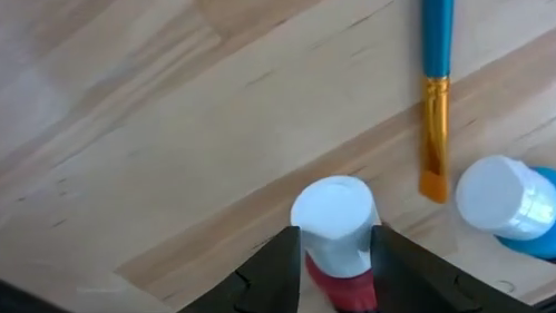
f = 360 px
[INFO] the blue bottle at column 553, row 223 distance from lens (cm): 11.5
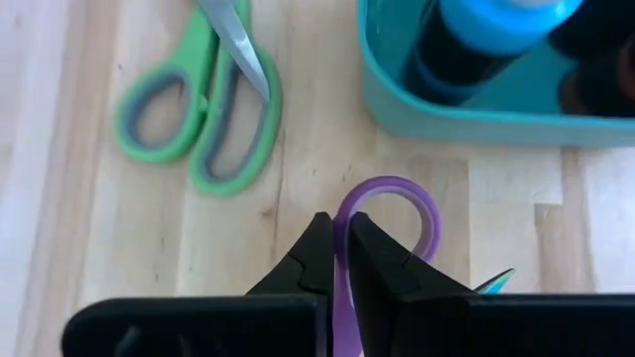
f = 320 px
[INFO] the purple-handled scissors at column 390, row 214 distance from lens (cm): 15.0
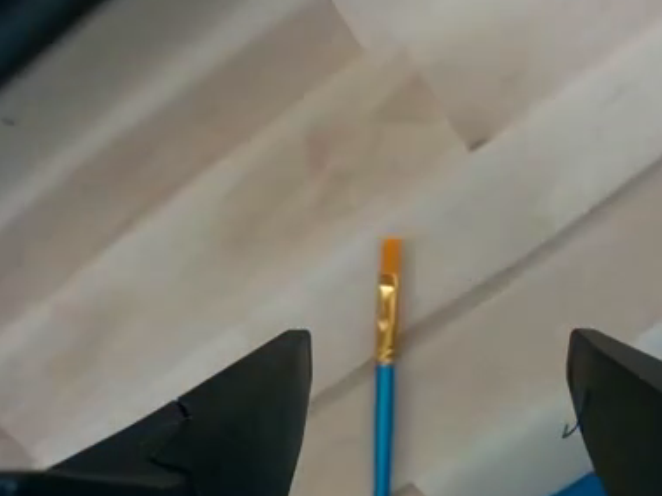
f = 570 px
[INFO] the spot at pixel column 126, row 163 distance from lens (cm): 17.7
